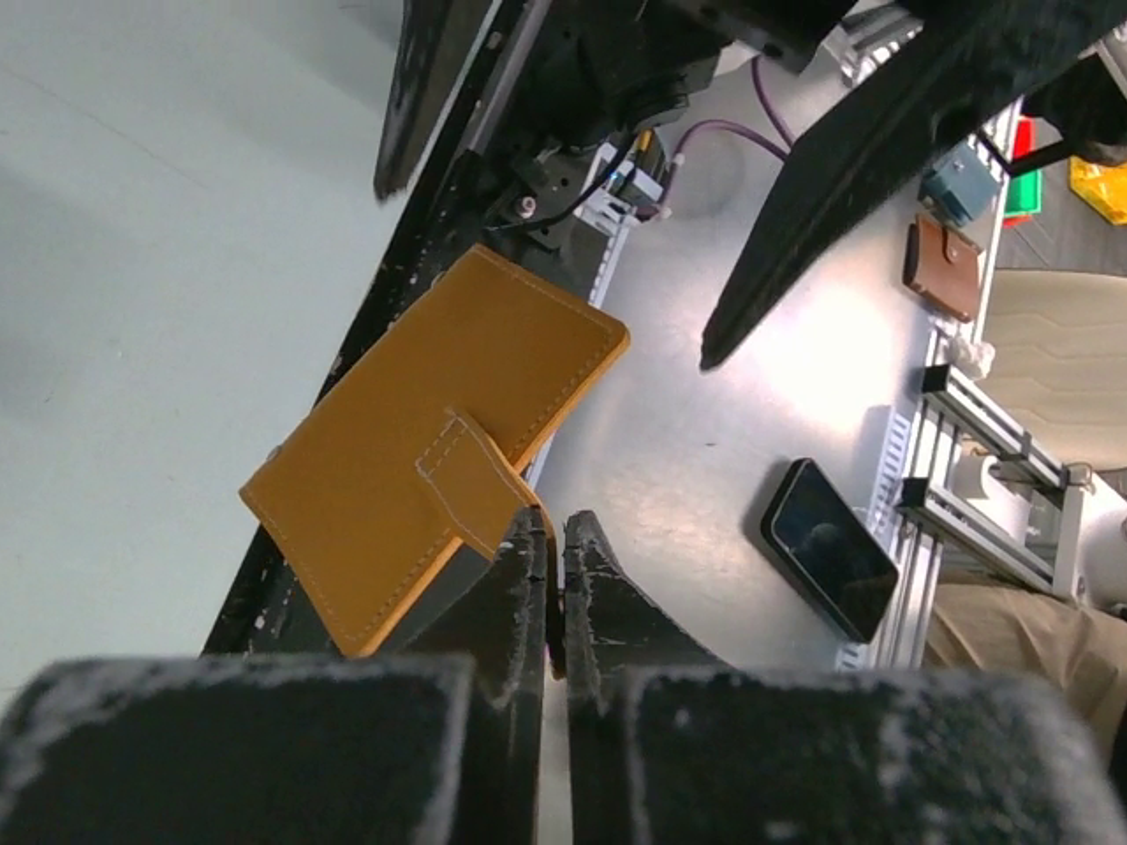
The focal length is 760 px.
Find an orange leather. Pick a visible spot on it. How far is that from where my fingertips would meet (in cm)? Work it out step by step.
Where the fingertips would meet: at (561, 521), depth ≈ 14.9 cm
Orange leather: at (390, 484), depth ≈ 19.7 cm
Ahead = object depth − fingertip depth = 19.7 − 14.9 = 4.8 cm
Right of the fingertips ≈ -4.5 cm
Down from the fingertips ≈ -0.3 cm
Total distance = √(ahead² + right² + down²) = √(4.8² + (-4.5)² + (-0.3)²) = 6.6 cm
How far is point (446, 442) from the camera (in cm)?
19.3
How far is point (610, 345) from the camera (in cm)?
18.6
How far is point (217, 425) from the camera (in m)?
0.39
